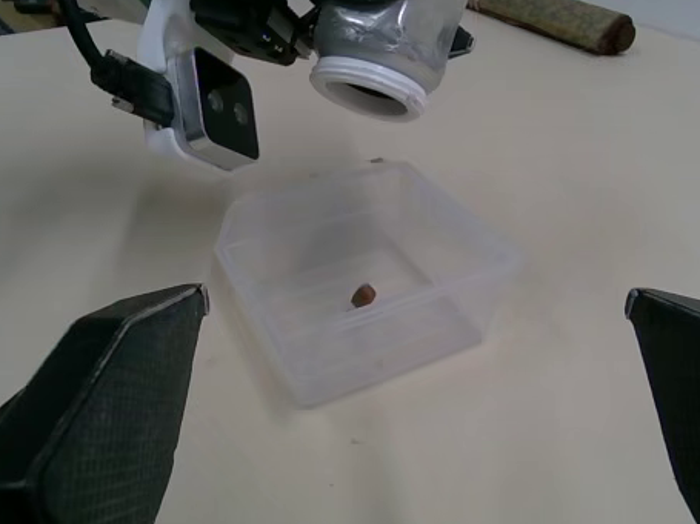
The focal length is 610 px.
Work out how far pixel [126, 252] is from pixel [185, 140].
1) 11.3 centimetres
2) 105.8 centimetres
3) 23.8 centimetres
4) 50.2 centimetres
1
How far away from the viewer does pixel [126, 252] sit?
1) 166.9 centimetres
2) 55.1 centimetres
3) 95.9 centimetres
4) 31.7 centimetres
4
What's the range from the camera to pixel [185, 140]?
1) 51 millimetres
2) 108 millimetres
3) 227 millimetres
3
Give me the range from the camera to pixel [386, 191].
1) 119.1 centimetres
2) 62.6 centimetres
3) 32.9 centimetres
3
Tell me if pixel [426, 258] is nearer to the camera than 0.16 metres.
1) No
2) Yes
1
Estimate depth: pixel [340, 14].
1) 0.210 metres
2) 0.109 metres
1
